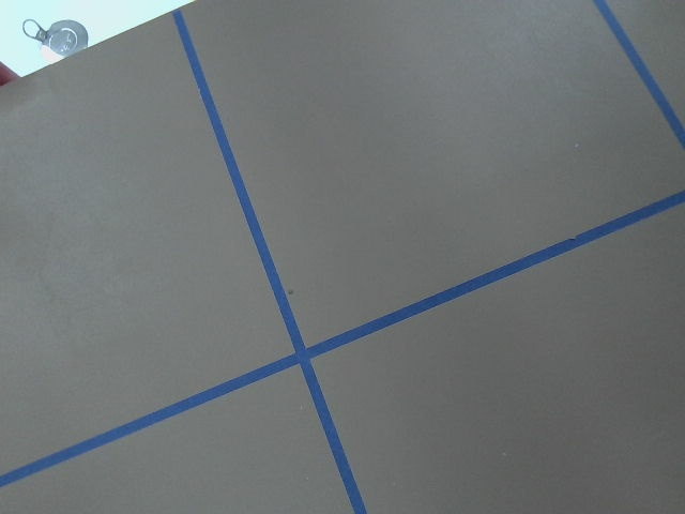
1. How far does point (339, 41) sit from point (227, 245)? Use inches.
roughly 9.6 inches
2. what depth is point (630, 229) at
Use inches.
roughly 17.7 inches
3. Camera-to-point (339, 41) range? Use inches.
roughly 20.4 inches
4. Estimate the distance that separates point (596, 442) and point (138, 448). Use inches.
roughly 16.0 inches
5. Which is closer to where the photo was taken from, point (2, 352) or point (596, 442)?
point (596, 442)
